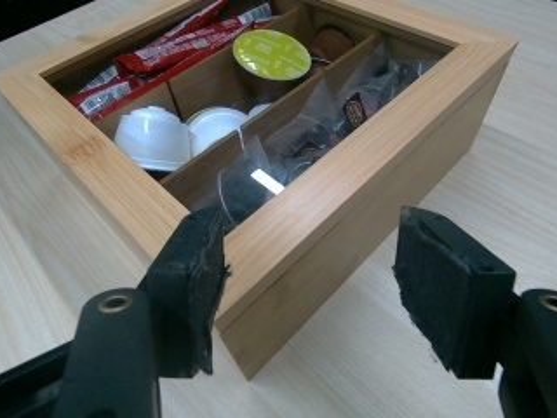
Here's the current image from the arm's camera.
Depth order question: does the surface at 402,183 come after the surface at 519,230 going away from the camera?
No.
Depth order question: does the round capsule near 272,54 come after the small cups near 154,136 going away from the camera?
Yes.
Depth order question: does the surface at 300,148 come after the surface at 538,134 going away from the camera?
No.
